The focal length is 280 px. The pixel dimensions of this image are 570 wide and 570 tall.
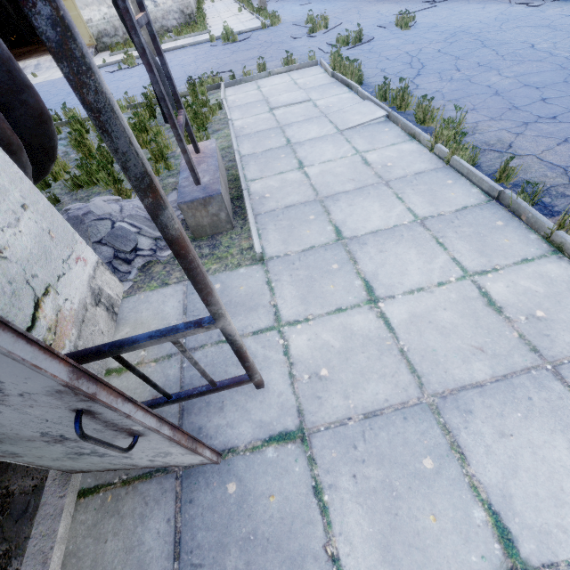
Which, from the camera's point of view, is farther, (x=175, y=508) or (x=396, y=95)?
(x=396, y=95)

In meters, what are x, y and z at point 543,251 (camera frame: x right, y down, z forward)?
(2.70, -0.35, 2.98)

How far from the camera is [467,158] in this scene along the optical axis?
4039 mm

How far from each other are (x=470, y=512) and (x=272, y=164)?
5.08m

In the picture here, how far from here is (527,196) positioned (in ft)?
10.7

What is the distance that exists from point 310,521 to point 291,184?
4156mm

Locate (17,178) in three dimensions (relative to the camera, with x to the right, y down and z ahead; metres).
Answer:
(-2.25, -0.89, 2.39)

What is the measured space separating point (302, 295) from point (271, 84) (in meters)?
7.89

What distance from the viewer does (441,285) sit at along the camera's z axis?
2.90 m

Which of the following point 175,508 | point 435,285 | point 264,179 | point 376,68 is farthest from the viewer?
point 376,68

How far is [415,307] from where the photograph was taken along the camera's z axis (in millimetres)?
2779

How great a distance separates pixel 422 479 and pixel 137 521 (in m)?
2.00

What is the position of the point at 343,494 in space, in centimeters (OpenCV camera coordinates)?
(40, 142, 193)

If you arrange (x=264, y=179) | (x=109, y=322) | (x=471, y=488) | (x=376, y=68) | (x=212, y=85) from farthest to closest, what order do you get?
(x=212, y=85), (x=376, y=68), (x=264, y=179), (x=109, y=322), (x=471, y=488)

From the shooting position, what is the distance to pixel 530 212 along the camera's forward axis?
318 centimetres

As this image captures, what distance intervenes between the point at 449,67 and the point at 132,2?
560 inches

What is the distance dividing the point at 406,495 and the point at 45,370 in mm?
2154

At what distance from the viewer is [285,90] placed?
770 centimetres

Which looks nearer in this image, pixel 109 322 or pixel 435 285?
pixel 435 285

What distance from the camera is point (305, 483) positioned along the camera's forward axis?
2.01 m

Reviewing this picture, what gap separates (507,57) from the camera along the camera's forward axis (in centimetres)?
677

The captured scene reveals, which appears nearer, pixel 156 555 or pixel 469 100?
pixel 156 555

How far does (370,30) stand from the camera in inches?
423
